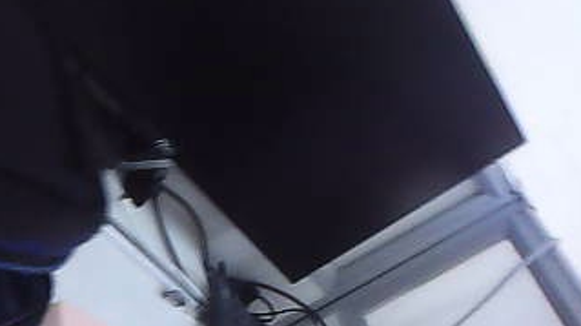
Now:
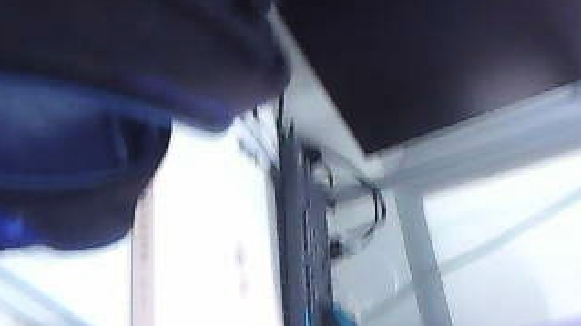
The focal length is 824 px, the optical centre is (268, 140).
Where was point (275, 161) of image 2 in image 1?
[205, 304]
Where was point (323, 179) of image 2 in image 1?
[263, 313]
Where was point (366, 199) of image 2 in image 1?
[308, 324]
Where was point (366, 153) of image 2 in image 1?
[293, 279]
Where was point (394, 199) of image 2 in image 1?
[336, 320]
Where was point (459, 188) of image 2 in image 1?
[396, 298]
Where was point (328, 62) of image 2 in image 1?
[232, 200]
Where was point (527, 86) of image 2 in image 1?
[420, 189]
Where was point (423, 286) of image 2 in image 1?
out of view
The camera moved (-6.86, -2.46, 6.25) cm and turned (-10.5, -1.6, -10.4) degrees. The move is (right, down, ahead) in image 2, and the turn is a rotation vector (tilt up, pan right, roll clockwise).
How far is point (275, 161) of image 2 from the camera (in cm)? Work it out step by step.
In image 1: (205, 304)
Lens distortion: small
Corrected for the turn = (205, 304) rotated by (10.5, 1.6, 10.4) degrees = (215, 140)
Disparity in x = 215 - 275 = -60 px
Pixels from centre = 215 - 268 = -53 px
Depth = (focal length × move right - pixels from centre × move ahead) / disparity = (824 × (-6.86) - (-53) × 6.25) / (-60) = (-5652.64 - (-331.25)) / (-60) = -5321.39 / (-60) = 88.7 cm
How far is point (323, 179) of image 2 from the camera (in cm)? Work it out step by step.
In image 1: (263, 313)
Lens distortion: small
Corrected for the turn = (263, 313) rotated by (10.5, 1.6, 10.4) degrees = (269, 159)
Disparity in x = 269 - 323 = -54 px
Pixels from centre = 269 - 268 = 1 px
Depth = (focal length × move right - pixels from centre × move ahead) / disparity = (824 × (-6.86) - 1 × 6.25) / (-54) = (-5652.64 - 6.25) / (-54) = -5658.89 / (-54) = 104.8 cm
